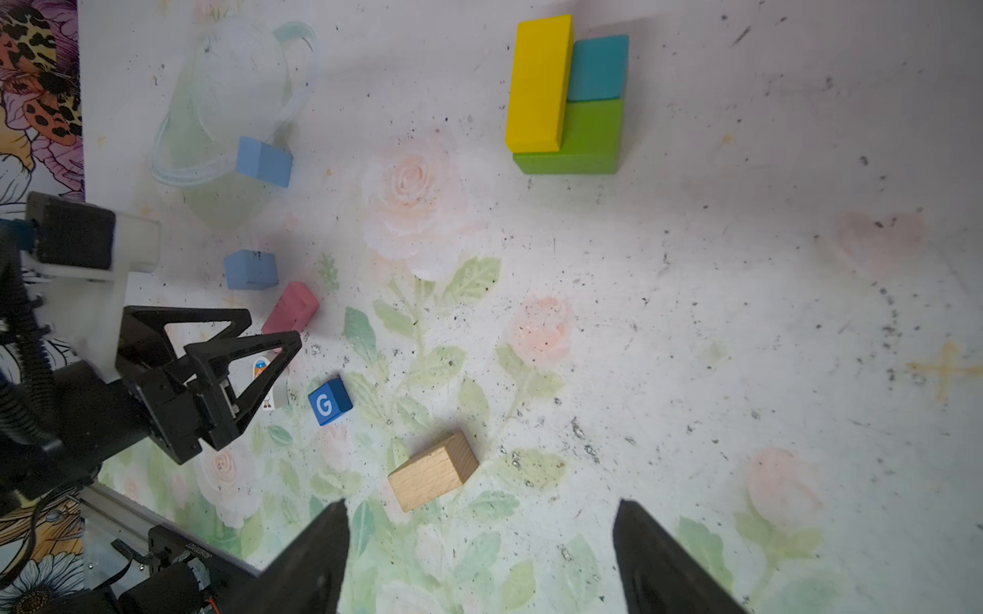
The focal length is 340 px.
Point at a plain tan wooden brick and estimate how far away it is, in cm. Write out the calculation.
Position in the image: (433, 471)
Edges: (394, 492), (472, 451)
Size in the image = √((472 − 394)² + (492 − 451)²) = 88 px
True size ≈ 6.6 cm
Depth = focal length × true size ÷ size in the image = 340 × 6.6 ÷ 88 = 25.5 cm
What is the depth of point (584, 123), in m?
0.193
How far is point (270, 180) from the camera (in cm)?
31.1
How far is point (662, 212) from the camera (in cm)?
20.9
